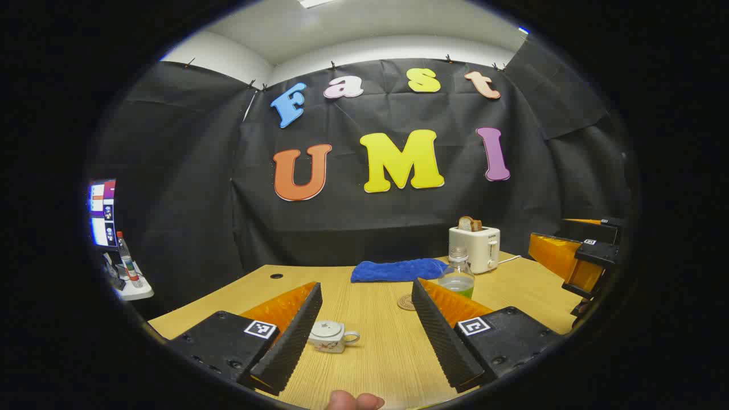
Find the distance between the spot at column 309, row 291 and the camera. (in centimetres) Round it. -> 12 centimetres
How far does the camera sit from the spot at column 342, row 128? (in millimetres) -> 831 millimetres
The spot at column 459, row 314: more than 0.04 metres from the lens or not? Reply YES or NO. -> YES
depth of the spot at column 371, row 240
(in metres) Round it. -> 0.76 metres
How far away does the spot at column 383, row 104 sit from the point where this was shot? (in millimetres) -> 794 millimetres
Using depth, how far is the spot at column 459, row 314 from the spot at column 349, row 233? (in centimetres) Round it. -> 70 centimetres
